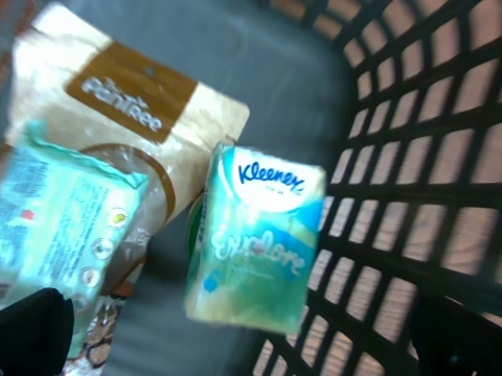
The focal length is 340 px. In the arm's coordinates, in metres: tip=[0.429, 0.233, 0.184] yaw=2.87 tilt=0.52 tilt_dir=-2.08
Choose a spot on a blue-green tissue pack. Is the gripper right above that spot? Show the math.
Blue-green tissue pack: at (253, 256)
Where the gripper would land: (212, 273)
Error right in the image ≈ 0.017 m
Error up in the image ≈ 0.008 m
Image right, in the arm's axes = (cos(yaw), sin(yaw)) = (cos(2.87), sin(2.87)) = (-0.963, 0.268)
Image up, in the arm's axes = (-sin(yaw), cos(yaw)) = (-0.268, -0.963)
Move = error right · image right + error up · image up = 0.017 · (-0.963, 0.268) + 0.008 · (-0.268, -0.963) = (-0.019, -0.003) m
New position = tip + move = (0.429, 0.233) + (-0.019, -0.003) = (0.410, 0.230) m
Distance to move = √((-0.019)² + (-0.003)²) = 0.019 m
Lined up (within 0.02 m)? 0.019 < 0.02, so yes
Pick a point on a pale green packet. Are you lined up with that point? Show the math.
Pale green packet: at (67, 202)
Where the gripper would land: (212, 273)
Error right in the image ≈ -0.075 m
Error up in the image ≈ 0.031 m
Image right, in the arm's axes = (cos(yaw), sin(yaw)) = (cos(2.87), sin(2.87)) = (-0.963, 0.268)
Image up, in the arm's axes = (-sin(yaw), cos(yaw)) = (-0.268, -0.963)
Move = error right · image right + error up · image up = -0.075 · (-0.963, 0.268) + 0.031 · (-0.268, -0.963) = (0.064, -0.050) m
New position = tip + move = (0.429, 0.233) + (0.064, -0.050) = (0.493, 0.183) m
Distance to move = √(0.064² + (-0.050)²) = 0.081 m
Lined up (within 0.02 m)? 0.081 ≥ 0.02, so no
